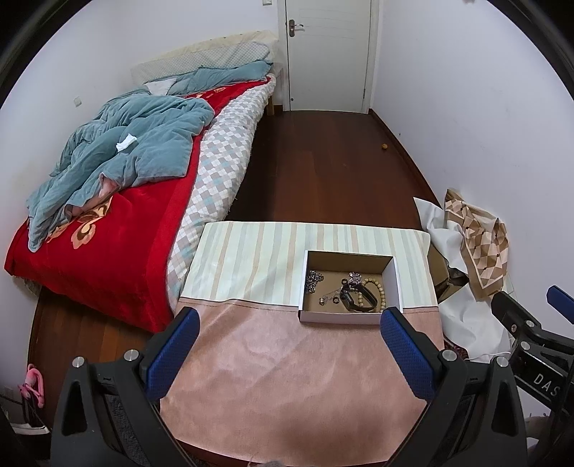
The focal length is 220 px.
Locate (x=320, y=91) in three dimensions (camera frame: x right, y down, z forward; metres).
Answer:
(0.328, -1.581, 1.874)

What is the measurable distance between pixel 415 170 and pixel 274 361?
1545mm

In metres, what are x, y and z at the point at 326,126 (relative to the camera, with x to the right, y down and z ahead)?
(0.351, -1.078, 1.810)

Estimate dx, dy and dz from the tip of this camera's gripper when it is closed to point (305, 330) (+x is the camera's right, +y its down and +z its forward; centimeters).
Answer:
(3.2, 13.0, 26.6)

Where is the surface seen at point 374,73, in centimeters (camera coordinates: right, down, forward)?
(88.6, -174.6, 163.3)

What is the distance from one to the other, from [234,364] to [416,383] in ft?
1.210

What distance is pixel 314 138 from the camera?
5.493ft

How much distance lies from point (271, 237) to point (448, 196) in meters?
0.931

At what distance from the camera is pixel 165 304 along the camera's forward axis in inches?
17.32

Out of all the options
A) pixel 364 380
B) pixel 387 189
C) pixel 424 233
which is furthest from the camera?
pixel 387 189

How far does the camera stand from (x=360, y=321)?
37.5 cm

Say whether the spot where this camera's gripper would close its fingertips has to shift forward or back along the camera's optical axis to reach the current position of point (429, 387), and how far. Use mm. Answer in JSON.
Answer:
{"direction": "back", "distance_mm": 73}

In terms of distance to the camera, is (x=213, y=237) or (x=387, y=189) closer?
(x=213, y=237)

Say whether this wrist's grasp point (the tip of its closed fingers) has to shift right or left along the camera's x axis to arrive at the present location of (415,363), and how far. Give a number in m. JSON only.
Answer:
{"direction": "right", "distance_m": 0.053}

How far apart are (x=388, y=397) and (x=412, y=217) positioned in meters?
1.101

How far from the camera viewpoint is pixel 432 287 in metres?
0.427

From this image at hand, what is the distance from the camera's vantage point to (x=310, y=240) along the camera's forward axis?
1.685 feet

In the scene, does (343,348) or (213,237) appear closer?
(343,348)

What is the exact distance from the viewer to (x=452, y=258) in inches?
28.97

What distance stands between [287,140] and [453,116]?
1261mm

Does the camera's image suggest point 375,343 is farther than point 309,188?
No

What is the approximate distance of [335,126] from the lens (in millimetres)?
1814

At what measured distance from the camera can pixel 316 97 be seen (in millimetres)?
1939

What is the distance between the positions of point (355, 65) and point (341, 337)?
2.365 m

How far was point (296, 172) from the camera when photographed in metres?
1.395

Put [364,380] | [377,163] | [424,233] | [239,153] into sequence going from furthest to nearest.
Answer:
[377,163] → [239,153] → [424,233] → [364,380]

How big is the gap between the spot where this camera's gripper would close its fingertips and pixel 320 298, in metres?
0.310
